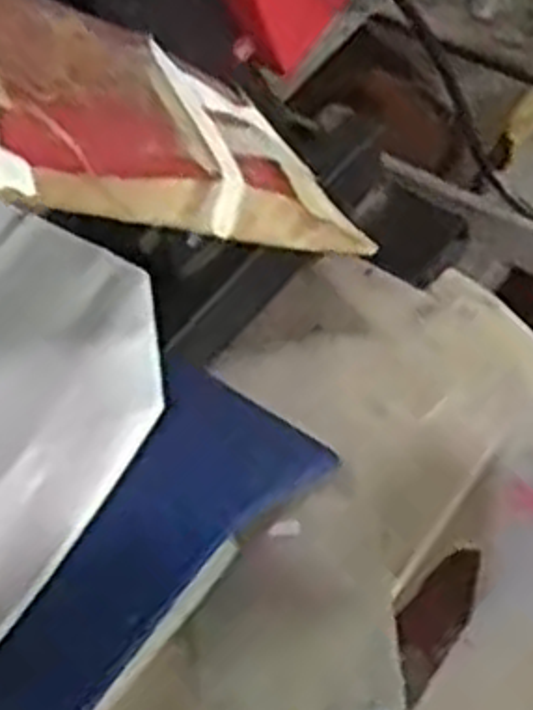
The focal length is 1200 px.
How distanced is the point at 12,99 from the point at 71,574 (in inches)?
10.34

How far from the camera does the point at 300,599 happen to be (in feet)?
2.089

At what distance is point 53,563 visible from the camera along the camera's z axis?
0.508 m

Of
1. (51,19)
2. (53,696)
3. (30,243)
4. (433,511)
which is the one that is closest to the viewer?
(51,19)

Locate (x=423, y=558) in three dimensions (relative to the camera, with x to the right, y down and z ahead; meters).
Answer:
(0.086, 0.110, 0.653)

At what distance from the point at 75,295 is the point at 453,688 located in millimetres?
271

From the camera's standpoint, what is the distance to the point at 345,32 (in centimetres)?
91.6

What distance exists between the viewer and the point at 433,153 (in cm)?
114.6

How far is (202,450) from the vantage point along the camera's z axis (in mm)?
520

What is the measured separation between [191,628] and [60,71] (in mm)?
368

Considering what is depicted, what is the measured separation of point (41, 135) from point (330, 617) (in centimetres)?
39.7

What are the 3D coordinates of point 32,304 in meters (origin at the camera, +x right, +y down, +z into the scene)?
(-0.110, -0.024, 0.573)

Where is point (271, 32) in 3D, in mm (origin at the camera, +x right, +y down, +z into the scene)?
(2, -161, 597)

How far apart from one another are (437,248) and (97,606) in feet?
1.175

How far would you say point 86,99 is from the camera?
12.74 inches

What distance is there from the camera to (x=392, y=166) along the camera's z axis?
2.458ft

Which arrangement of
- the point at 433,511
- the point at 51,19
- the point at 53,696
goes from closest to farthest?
the point at 51,19 → the point at 53,696 → the point at 433,511

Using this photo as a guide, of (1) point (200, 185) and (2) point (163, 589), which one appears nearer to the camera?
(1) point (200, 185)

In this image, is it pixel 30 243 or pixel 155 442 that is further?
pixel 30 243

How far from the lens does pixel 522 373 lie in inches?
27.96

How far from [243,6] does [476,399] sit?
0.876 feet

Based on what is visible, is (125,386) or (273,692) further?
(273,692)

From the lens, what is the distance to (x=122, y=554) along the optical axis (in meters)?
0.509
